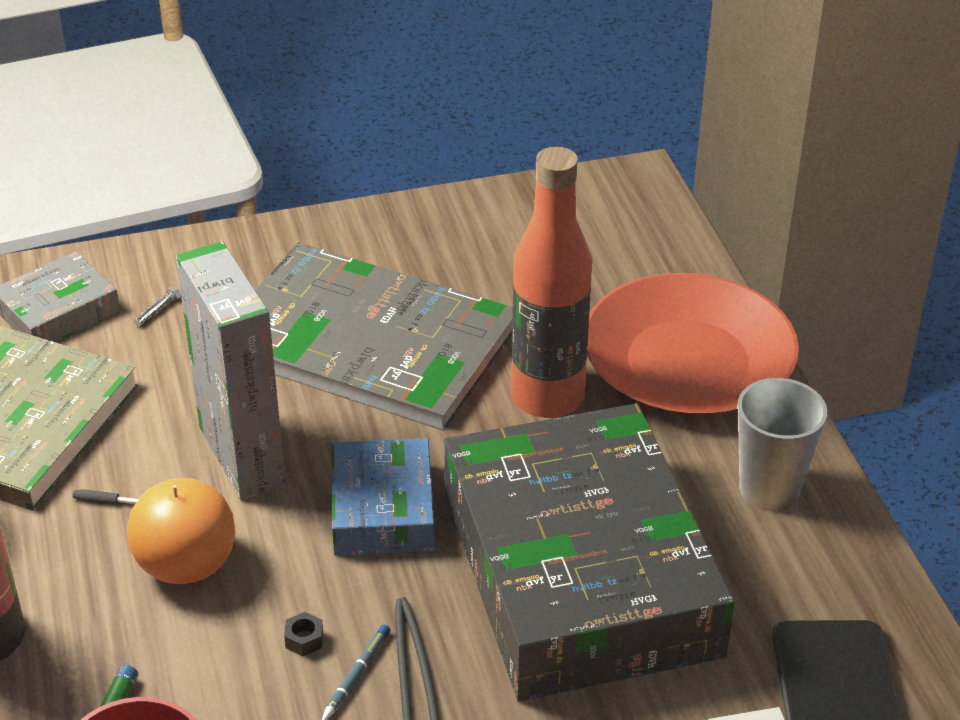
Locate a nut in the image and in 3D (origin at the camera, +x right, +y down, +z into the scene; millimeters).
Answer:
(302,625), at (-125, 187, 1267)

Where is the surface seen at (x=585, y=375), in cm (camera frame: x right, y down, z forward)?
(8.5, 1.2, 143.9)

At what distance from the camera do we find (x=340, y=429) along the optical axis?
1.426m

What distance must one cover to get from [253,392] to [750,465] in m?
0.371

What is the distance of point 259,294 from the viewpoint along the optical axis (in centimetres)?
152.6

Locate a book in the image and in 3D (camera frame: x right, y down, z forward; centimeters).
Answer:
(380, 334), at (-8.2, -2.1, 148.7)

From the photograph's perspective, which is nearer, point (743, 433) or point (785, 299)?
point (743, 433)

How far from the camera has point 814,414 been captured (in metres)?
1.337

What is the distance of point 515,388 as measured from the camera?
56.64 inches

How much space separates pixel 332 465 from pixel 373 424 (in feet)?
0.283

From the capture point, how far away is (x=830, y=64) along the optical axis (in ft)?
7.415

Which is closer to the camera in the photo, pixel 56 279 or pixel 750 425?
pixel 750 425

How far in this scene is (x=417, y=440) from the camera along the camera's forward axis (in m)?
1.374

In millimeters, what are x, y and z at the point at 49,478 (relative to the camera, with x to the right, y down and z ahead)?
(-329, 91, 1373)

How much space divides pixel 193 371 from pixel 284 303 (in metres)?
0.158

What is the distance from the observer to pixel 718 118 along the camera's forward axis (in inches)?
102.89

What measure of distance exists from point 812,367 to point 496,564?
1.461 meters

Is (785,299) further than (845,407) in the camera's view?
No

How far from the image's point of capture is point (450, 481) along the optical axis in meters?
1.339
